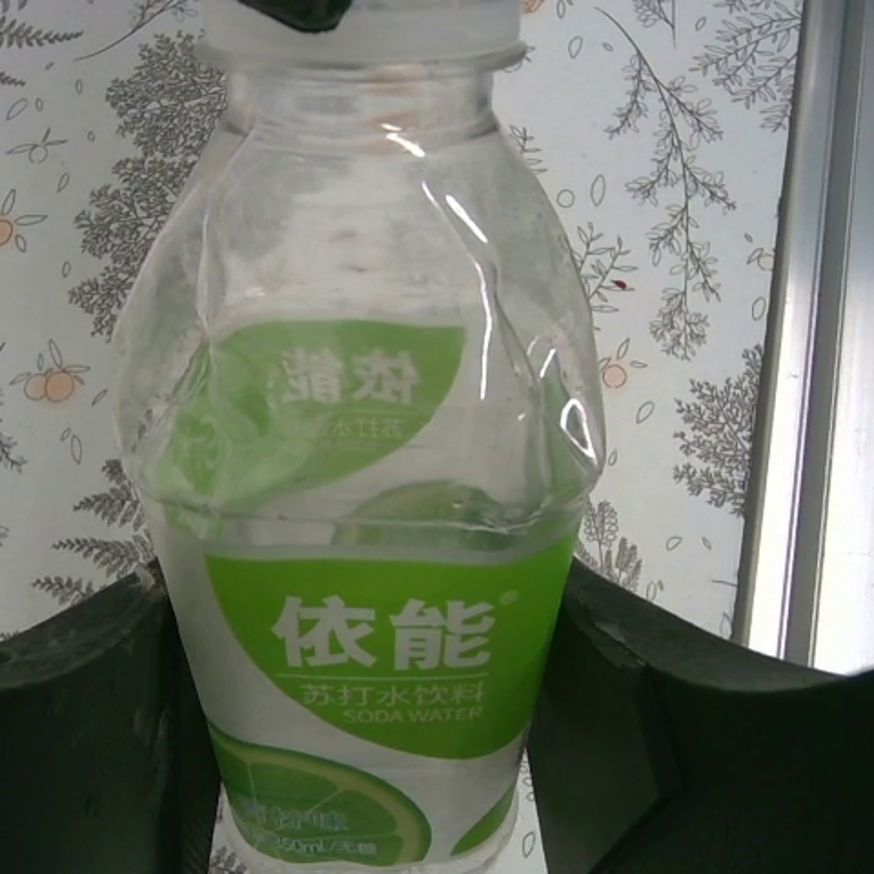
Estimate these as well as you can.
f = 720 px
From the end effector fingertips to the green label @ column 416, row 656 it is 8.1 centimeters.
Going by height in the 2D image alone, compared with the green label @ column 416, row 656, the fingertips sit higher.
